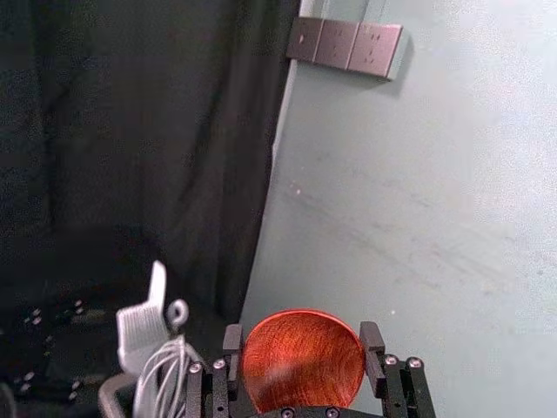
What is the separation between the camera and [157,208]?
84.5cm

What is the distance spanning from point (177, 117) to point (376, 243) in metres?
0.511

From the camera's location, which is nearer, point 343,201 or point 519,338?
point 519,338

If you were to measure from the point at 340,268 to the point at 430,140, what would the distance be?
1.107 feet

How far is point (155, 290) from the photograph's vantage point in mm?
273

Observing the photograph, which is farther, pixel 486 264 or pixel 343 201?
pixel 343 201

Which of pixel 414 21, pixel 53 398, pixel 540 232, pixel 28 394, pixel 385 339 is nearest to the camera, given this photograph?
pixel 28 394

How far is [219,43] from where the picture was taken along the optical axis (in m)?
0.724

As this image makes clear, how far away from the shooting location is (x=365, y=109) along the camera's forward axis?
2.282 ft

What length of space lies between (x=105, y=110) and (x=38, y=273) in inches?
13.34

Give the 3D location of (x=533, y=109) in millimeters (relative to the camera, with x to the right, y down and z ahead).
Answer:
(381, -150, 507)

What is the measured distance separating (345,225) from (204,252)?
1.320 feet

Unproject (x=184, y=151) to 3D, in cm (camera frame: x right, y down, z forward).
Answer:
(-21.7, -13.7, 80.0)

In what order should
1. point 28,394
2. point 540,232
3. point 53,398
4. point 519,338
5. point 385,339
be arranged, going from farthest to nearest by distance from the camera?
point 385,339
point 519,338
point 540,232
point 53,398
point 28,394

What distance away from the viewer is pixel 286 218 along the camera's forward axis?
2.901 ft

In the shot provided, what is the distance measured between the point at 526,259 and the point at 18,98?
886mm

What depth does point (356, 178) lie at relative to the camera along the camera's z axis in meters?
0.732

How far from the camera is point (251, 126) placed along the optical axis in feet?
2.702

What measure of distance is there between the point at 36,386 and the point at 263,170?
617mm

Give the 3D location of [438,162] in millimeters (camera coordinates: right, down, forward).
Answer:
(287, -85, 612)

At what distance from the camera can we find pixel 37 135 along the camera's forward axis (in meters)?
0.631

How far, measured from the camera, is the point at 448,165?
1.973 ft
